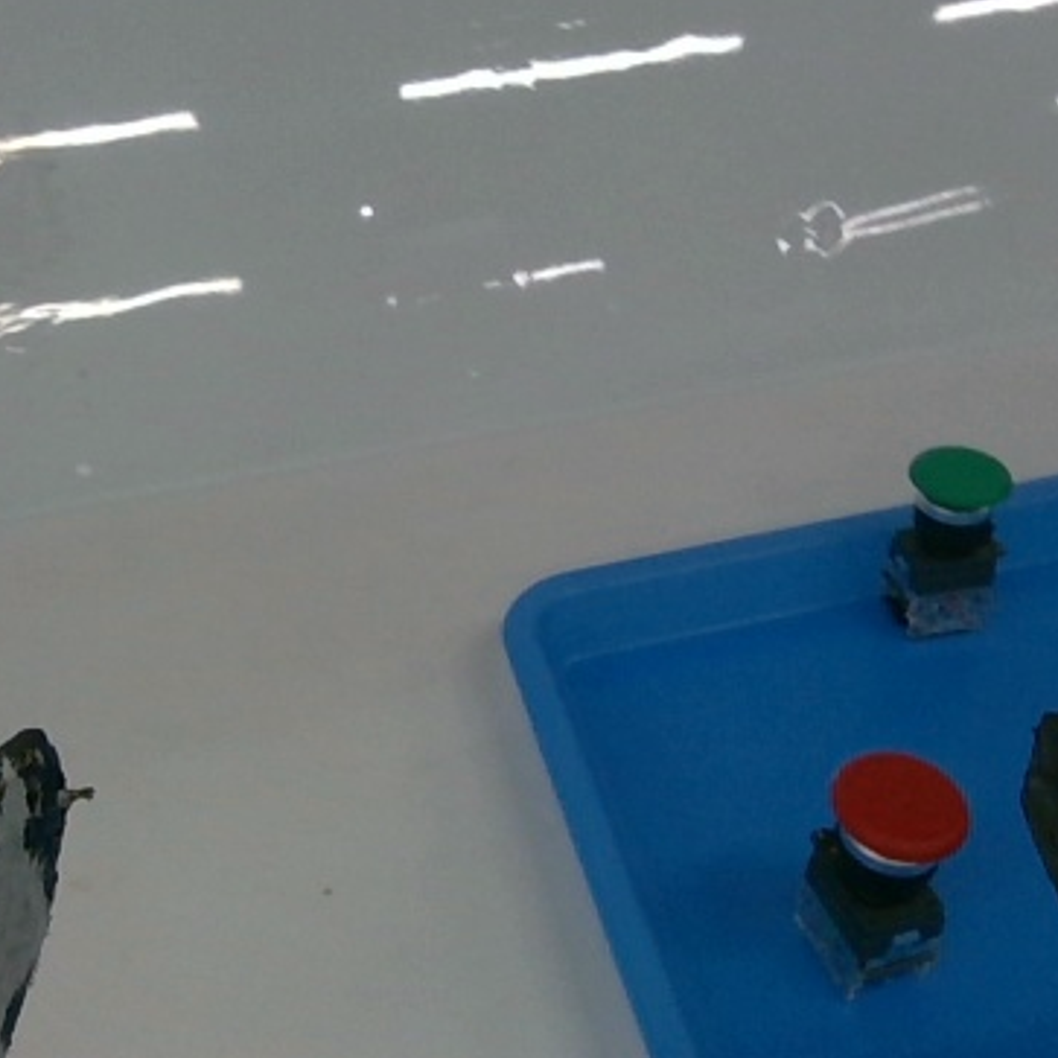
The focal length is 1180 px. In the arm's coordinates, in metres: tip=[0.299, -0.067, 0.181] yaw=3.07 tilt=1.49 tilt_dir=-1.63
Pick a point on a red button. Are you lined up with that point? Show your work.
Red button: at (890, 837)
Going straight down, the gripper lands: below the picture
Error right in the picture ≈ 0.098 m
Error up in the picture ≈ 0.144 m
Picture right, in the arm's axes = (cos(yaw), sin(yaw)) = (cos(3.07), sin(3.07)) = (-0.997, 0.072)
Picture up, in the arm's axes = (-sin(yaw), cos(yaw)) = (-0.072, -0.997)
Move = error right * picture right + error up * picture up = 0.098 * (-0.997, 0.072) + 0.144 * (-0.072, -0.997) = (-0.108, -0.137) m
Goal = tip + move = (0.299, -0.067) + (-0.108, -0.137) = (0.191, -0.204) m
Distance to move = sqrt((-0.108)^2 + (-0.137)^2) = 0.174 m
Lined up (within 0.02 m)? 0.174 >= 0.02, so no
